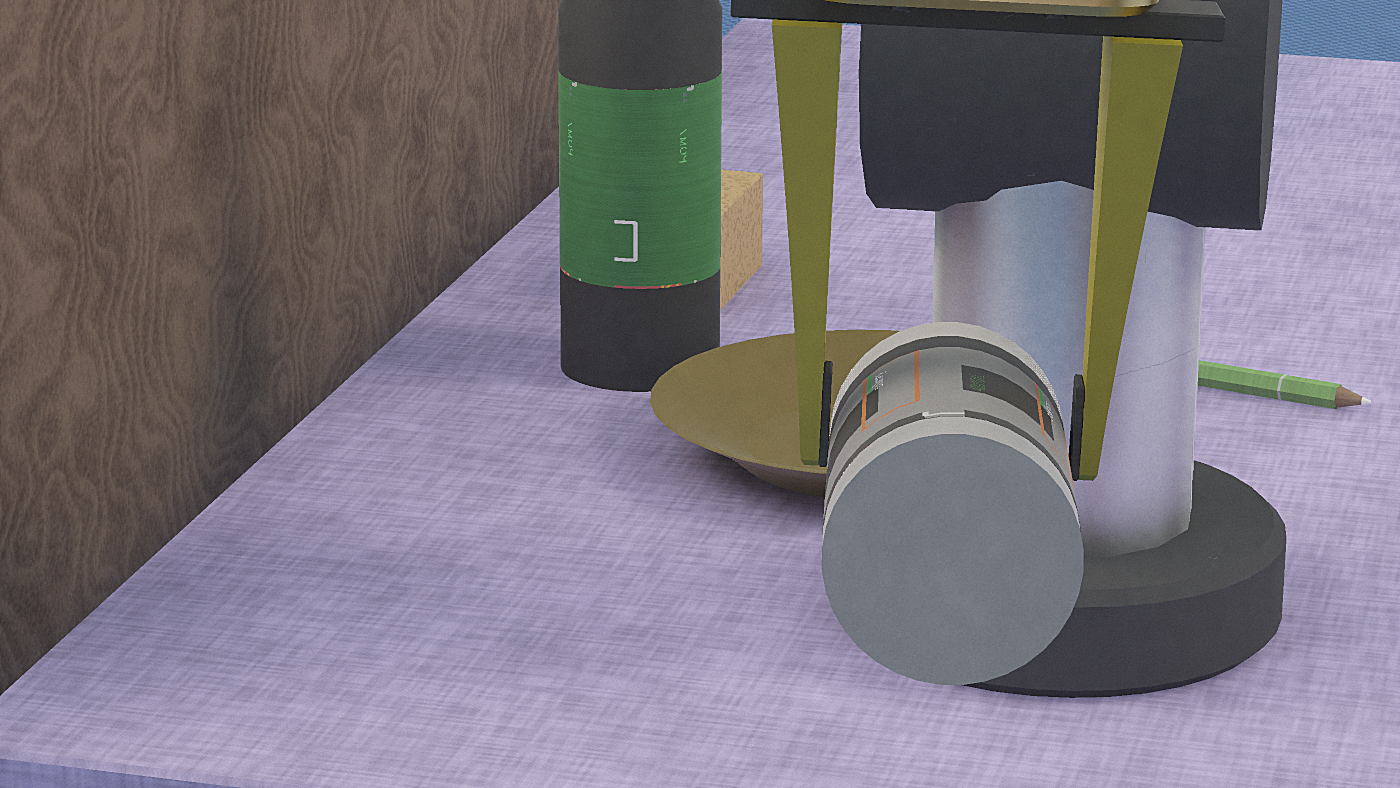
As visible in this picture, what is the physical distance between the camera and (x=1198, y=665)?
1.16m

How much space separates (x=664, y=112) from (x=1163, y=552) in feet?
0.99

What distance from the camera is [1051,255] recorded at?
1137 mm

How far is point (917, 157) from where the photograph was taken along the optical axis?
1130 mm

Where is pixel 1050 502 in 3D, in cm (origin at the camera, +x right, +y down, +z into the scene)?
(7.4, 2.3, 81.5)

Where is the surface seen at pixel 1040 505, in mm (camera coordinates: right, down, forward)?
(72, 24, 815)

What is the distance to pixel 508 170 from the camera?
179.4cm

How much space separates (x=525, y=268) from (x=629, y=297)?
0.537 ft

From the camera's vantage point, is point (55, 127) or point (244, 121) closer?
point (55, 127)

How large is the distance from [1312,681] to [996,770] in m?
0.12

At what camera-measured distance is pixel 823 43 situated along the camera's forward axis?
0.85 meters

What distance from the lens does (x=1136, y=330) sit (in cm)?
114.8

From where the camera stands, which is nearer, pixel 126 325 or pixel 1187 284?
pixel 1187 284

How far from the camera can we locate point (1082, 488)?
1161mm

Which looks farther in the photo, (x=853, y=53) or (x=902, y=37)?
(x=853, y=53)

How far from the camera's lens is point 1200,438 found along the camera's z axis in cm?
137.4

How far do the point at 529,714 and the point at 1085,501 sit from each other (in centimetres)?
18.0

